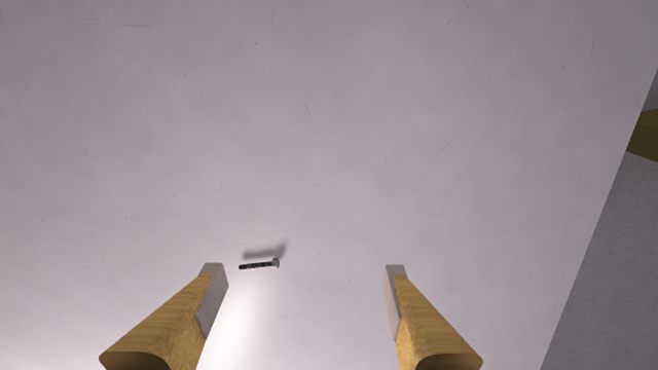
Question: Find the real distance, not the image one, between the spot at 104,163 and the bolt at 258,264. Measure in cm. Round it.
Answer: 15 centimeters

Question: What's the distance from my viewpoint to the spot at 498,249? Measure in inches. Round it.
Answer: 9 inches

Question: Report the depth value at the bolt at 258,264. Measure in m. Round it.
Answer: 0.24 meters

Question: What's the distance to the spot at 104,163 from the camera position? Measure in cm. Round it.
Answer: 19 centimeters

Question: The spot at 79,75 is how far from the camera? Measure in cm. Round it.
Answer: 16 centimeters

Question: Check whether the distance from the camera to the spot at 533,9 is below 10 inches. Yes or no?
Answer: Yes

